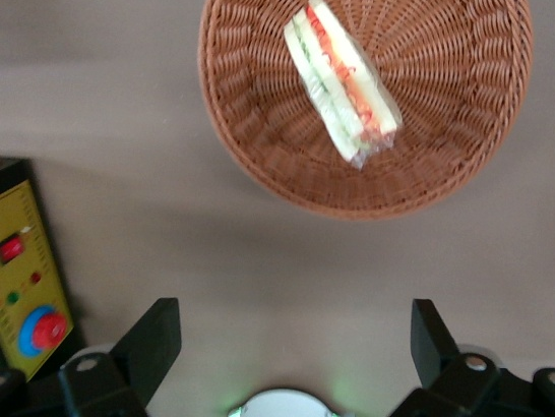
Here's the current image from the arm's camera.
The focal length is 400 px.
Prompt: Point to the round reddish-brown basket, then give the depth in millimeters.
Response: 458,131, 396 mm

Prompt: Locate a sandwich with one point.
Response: 342,93

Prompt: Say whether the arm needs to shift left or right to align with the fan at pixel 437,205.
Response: Not found

